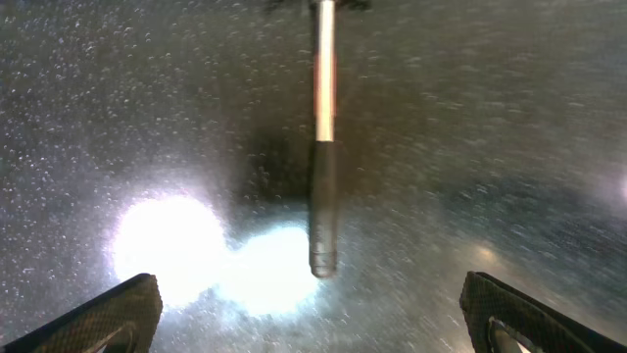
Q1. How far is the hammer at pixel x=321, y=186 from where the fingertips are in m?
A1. ~0.092 m

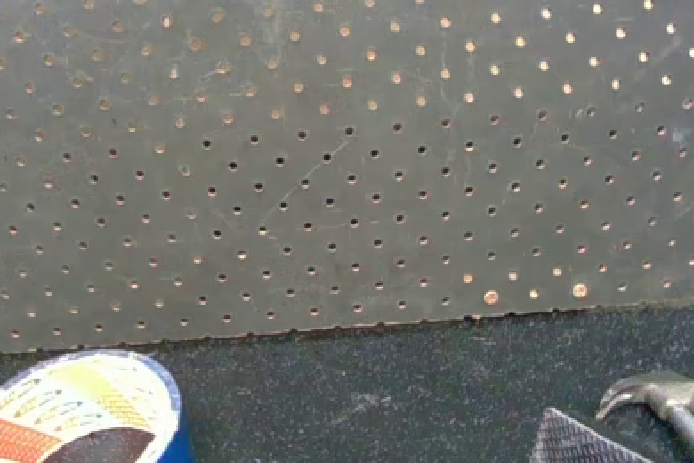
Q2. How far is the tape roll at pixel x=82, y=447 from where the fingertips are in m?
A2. ~0.224 m

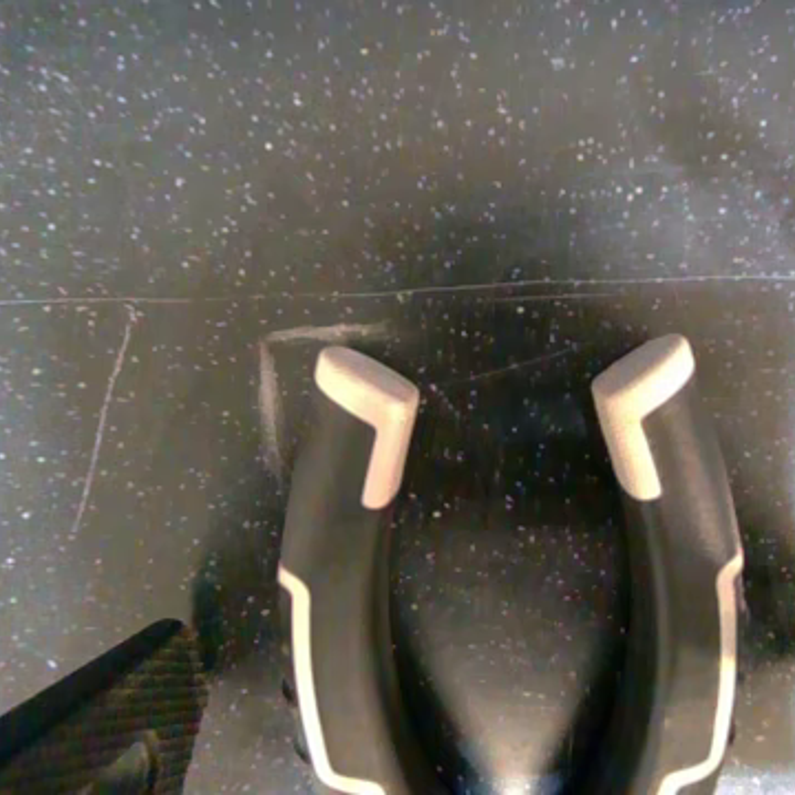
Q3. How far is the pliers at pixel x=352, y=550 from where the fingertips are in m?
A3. ~0.028 m

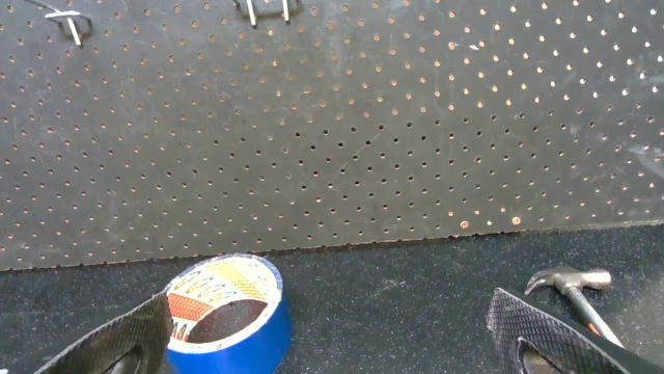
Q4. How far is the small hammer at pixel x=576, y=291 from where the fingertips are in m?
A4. ~0.252 m

